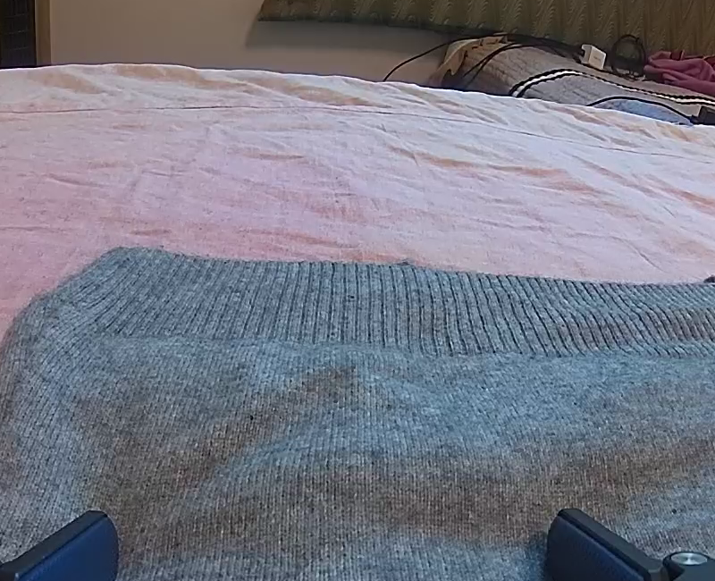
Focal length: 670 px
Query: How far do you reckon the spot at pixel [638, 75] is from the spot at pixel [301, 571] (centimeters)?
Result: 146.5 centimeters
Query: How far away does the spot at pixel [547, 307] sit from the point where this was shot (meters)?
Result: 0.247 meters
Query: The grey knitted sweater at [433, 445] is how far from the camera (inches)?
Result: 6.2 inches
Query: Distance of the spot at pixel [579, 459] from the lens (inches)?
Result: 6.3 inches
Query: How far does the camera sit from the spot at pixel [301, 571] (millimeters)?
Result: 122 millimeters
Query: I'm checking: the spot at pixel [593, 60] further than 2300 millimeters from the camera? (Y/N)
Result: N
